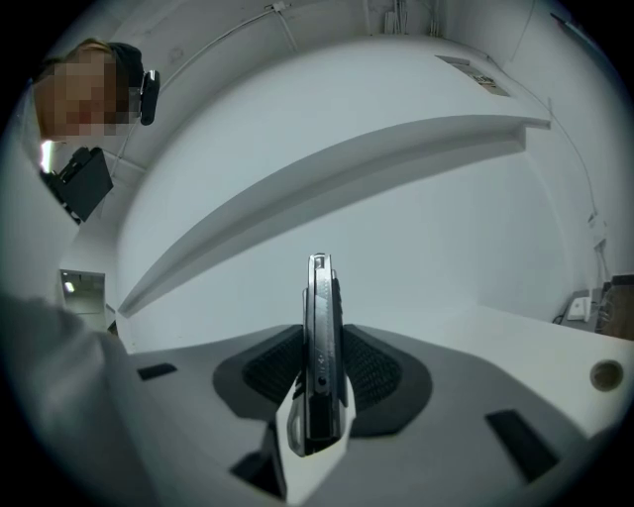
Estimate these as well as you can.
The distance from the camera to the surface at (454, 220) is 466mm.
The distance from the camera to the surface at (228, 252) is 690mm.
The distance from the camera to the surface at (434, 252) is 475mm.
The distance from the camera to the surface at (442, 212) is 481mm.
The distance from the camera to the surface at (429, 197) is 499mm.
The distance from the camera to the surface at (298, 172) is 518mm.
